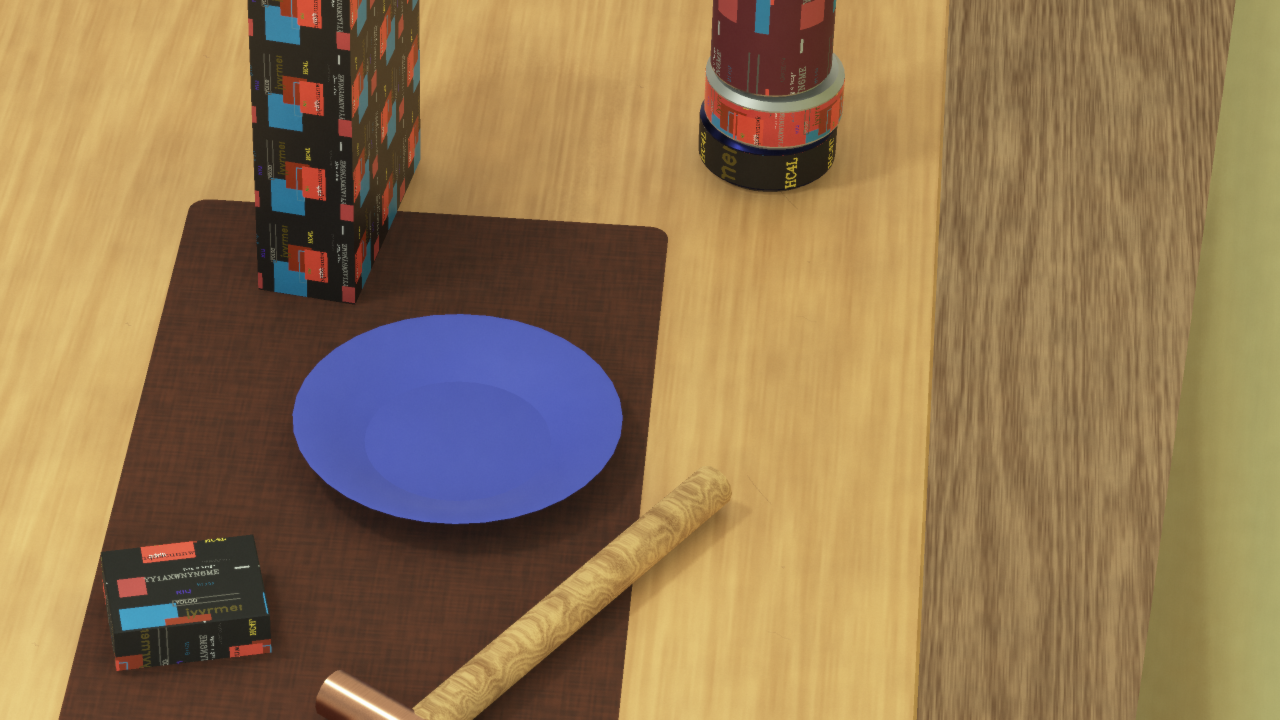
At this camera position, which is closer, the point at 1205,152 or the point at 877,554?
the point at 877,554

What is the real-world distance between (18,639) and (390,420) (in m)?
0.265

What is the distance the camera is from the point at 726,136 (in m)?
2.546

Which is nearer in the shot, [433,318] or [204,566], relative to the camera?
[204,566]

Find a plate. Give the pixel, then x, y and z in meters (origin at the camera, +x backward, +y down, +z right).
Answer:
(457, 418), at (-2.375, 0.033, -0.104)

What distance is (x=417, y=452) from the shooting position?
2.351 meters

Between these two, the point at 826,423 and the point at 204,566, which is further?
the point at 826,423

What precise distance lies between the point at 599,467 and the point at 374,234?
0.825 ft

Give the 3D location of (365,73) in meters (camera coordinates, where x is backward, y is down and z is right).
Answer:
(-2.393, -0.164, -0.157)

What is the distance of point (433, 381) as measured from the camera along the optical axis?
240.0 cm

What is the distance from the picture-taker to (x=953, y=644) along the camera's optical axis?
3.648 metres

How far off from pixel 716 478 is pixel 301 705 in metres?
0.274

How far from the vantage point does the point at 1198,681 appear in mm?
2668

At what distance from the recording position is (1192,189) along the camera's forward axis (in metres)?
4.184

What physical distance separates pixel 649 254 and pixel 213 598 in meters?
0.419

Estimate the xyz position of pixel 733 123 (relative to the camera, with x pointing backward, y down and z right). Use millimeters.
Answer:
(-2529, -143, 57)

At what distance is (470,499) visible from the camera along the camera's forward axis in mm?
2320

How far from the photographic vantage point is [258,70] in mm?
2370
